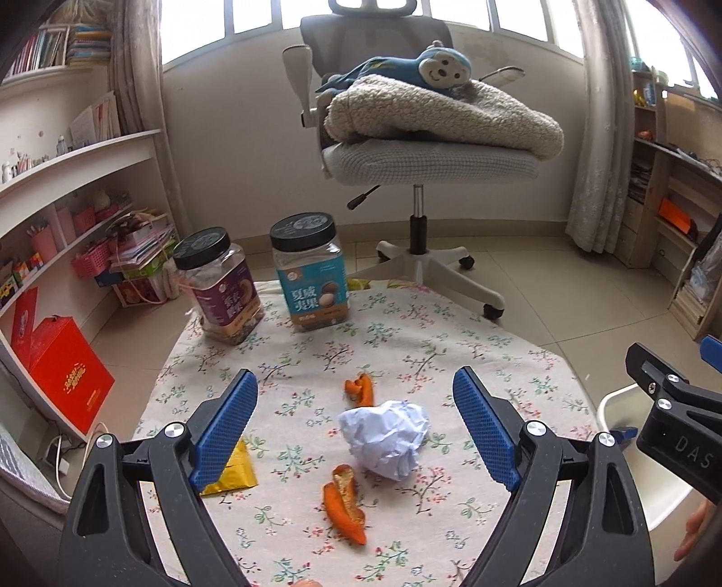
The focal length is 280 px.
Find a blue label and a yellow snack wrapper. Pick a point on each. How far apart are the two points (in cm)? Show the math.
Blue label: pixel (314, 290), depth ≈ 39.1 cm
Yellow snack wrapper: pixel (239, 475), depth ≈ 23.4 cm
Gap across the image ≈ 21.1 cm
Depth gap = 39.1 − 23.4 = 15.7 cm
Distance = √(gap across the image² + depth gap²) = √(21.1² + 15.7²) = 26.3 cm
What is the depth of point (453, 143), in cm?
44.3
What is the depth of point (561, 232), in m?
1.244
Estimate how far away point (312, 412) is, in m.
0.315
